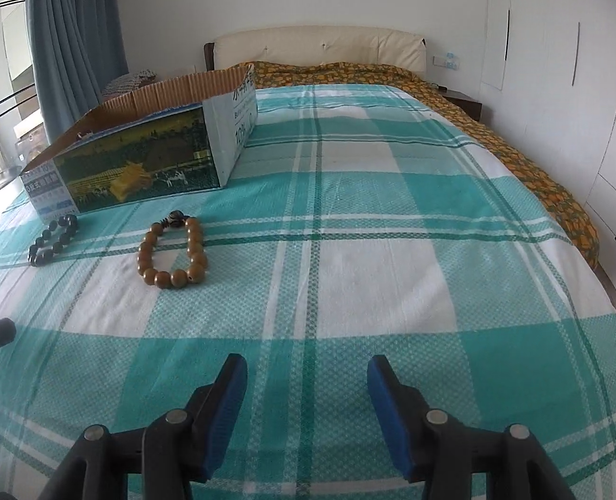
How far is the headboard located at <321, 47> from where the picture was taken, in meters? 1.824 m.
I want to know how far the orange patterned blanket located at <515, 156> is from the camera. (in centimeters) 98.7 cm.
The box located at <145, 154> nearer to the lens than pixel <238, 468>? No.
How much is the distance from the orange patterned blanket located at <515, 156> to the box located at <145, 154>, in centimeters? 133.1 cm.
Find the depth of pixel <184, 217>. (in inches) 8.4 in.
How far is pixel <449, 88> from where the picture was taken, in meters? 2.145 m.
